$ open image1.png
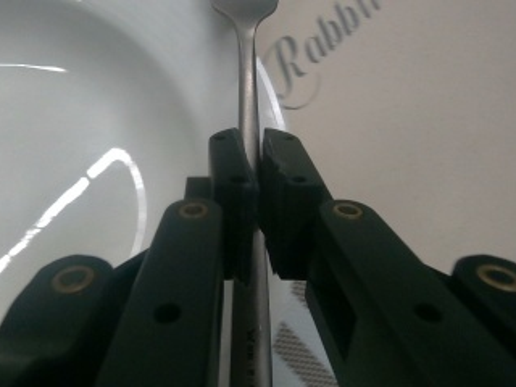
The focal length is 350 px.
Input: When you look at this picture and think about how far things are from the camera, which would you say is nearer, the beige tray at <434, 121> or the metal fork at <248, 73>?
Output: The metal fork
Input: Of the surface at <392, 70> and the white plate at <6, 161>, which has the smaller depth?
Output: The white plate at <6, 161>
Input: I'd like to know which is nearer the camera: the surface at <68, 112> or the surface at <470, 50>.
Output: The surface at <68, 112>
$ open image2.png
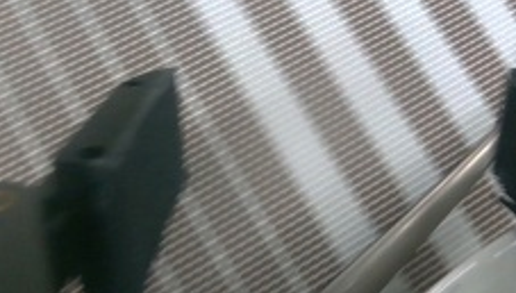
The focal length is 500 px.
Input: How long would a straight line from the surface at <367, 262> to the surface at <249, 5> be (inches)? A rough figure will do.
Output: About 3 inches
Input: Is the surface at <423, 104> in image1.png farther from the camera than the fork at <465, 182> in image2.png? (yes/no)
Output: Yes
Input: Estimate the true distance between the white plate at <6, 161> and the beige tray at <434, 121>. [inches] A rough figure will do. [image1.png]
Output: About 8 inches
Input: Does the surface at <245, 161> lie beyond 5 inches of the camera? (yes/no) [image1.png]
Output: No
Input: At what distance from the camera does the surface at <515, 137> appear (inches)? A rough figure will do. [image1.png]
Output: About 8 inches
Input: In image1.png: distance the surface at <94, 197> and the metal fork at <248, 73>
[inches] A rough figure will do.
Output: About 3 inches
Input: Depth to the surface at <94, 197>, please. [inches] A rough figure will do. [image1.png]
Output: About 5 inches
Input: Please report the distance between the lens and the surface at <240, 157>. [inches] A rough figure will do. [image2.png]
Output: About 5 inches
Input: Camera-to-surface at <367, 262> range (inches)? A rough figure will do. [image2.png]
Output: About 5 inches
